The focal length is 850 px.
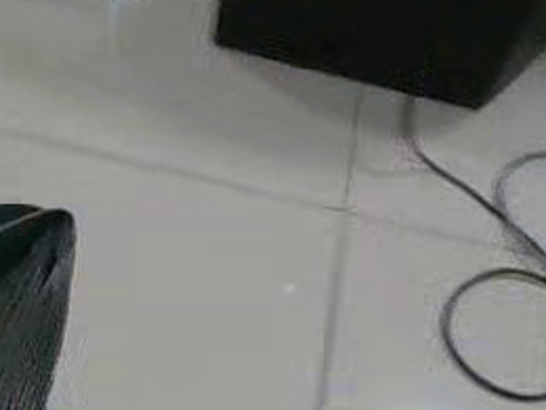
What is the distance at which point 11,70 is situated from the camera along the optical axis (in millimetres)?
1039

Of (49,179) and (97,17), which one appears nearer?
(49,179)

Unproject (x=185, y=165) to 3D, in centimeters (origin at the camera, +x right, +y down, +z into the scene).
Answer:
(-10.1, -4.6, 99.3)

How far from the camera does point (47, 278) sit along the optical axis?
9.4 cm

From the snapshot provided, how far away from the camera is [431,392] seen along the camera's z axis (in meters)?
0.878

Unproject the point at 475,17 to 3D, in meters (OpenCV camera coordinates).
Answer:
(0.241, -0.222, 1.002)

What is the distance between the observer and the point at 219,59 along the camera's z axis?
1.103 metres

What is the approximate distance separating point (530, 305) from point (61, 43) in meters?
0.650

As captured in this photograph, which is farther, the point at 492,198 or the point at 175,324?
the point at 492,198

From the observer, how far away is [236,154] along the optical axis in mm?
1013

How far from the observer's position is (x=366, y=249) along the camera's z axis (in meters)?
0.964

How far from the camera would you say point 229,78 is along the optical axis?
108.8 cm

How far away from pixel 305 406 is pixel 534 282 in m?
0.312

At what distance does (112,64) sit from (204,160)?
18.8cm

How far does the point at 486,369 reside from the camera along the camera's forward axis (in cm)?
90.3

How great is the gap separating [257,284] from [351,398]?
0.505 feet

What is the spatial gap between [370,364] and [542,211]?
1.035 ft

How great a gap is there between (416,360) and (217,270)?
0.753 feet

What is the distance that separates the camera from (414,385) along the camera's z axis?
0.880m

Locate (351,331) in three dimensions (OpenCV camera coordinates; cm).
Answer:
(8.3, 13.2, 90.5)
